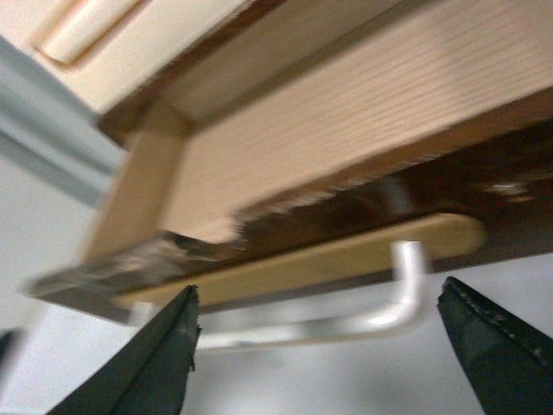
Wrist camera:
the handle at (402, 309) observed depth: 0.11 m
offset from gripper axis to the handle at (402, 309): right by 0.03 m; down by 0.01 m
